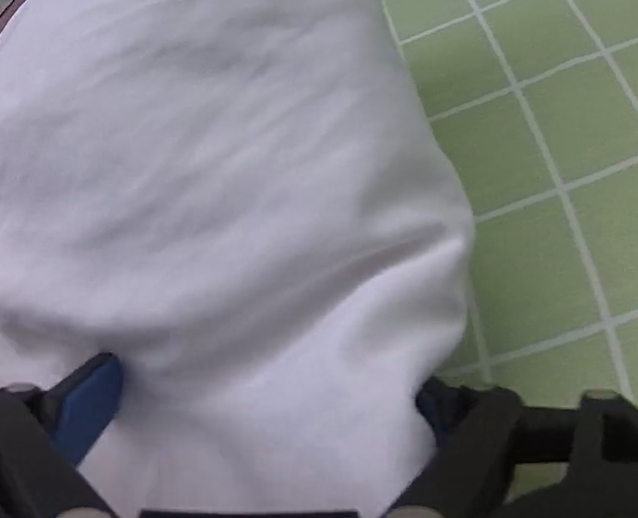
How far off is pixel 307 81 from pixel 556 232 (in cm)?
10.0

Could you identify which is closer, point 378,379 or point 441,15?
point 378,379

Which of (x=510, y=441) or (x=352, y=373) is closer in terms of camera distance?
(x=510, y=441)

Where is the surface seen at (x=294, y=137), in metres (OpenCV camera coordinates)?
(-0.005, -0.024, 0.109)

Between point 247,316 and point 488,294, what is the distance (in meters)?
0.090

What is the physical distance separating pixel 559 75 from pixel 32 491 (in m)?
0.204

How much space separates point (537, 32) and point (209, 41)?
150 millimetres

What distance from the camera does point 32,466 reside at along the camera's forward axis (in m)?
0.062

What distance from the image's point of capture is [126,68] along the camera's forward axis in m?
0.112

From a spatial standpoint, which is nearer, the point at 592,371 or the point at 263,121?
the point at 263,121

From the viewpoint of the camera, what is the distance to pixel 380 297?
10.5 cm

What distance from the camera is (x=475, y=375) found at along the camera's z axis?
161 mm

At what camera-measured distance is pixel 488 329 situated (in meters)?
0.165

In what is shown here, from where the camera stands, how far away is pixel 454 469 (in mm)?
70

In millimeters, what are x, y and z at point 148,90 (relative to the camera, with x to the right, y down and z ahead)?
(-36, -36, 112)

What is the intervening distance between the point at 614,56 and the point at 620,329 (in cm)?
10.3

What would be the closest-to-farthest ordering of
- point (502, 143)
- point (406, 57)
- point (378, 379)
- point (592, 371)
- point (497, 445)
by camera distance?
point (497, 445), point (378, 379), point (592, 371), point (502, 143), point (406, 57)

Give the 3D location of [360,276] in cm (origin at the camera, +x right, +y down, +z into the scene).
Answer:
(0.8, 0.3, 10.7)

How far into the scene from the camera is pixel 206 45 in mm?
110

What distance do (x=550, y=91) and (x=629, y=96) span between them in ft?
0.099

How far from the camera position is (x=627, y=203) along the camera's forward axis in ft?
0.522

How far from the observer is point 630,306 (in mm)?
147

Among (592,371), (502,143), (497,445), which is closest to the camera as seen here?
(497,445)
